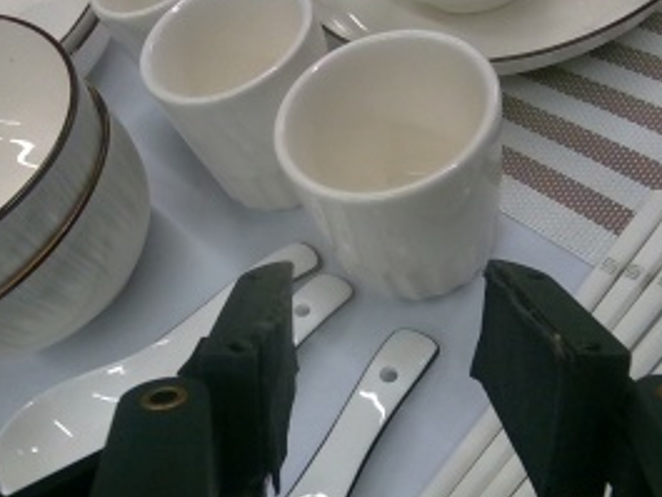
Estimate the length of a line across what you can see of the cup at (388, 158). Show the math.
Physical size ~ 8.1 cm
Endpoints: (388, 33), (388, 293)
Apparent size = 293 - 33 = 260 px
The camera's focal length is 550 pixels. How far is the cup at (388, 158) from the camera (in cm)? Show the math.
Depth = focal length * physical size / apparent size = 550 * 8.1 / 260 = 17.1 cm
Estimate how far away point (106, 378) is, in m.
0.200
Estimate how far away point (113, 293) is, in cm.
20.3
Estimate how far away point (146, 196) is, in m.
0.208
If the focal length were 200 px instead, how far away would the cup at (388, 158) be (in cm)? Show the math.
Depth = focal length * physical size / apparent size = 200 * 8.1 / 260 = 6.2 cm
